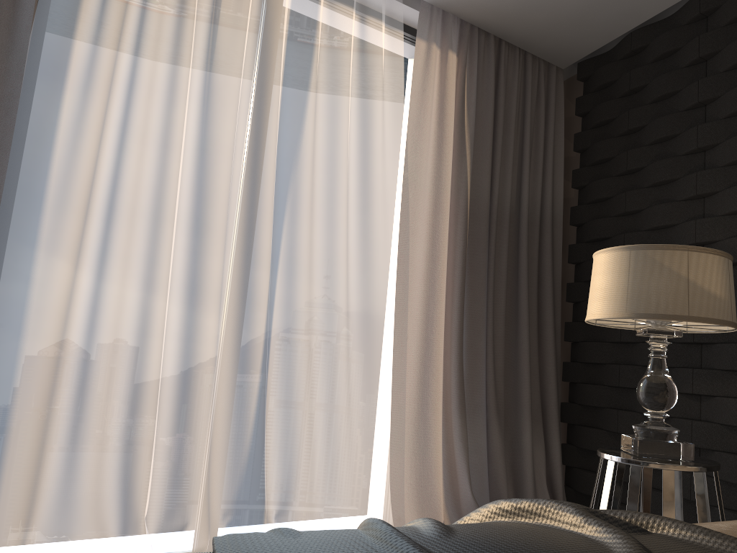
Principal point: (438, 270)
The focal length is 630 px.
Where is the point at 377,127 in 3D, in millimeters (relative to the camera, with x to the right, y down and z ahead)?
(-264, -621, 2763)

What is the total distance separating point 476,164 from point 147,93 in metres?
1.49

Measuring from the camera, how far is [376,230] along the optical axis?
8.98ft

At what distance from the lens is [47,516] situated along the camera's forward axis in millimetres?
2004

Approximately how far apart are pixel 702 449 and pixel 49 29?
8.96ft

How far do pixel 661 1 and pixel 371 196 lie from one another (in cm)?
155

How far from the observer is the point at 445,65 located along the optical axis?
118 inches

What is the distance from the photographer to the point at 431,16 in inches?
118

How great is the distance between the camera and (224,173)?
7.60 feet

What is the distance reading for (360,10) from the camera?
282cm

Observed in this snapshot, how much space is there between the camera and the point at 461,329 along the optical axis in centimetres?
282

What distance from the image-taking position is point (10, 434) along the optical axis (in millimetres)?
1900

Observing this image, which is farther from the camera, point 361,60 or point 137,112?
point 361,60

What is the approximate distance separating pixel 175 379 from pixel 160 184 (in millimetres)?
688

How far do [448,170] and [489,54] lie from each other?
71 centimetres

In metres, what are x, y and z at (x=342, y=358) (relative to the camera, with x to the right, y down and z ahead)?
(-0.39, 0.36, 2.59)

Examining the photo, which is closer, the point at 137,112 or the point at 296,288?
the point at 137,112

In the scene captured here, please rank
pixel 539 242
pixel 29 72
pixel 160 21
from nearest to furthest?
pixel 29 72 → pixel 160 21 → pixel 539 242

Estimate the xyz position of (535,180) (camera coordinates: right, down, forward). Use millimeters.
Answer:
(512, -470, 3317)

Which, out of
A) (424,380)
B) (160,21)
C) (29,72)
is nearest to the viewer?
(29,72)

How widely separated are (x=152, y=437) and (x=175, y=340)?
1.14 ft

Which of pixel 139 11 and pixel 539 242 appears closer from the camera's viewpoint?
pixel 139 11

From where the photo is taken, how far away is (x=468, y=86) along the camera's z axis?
308 cm
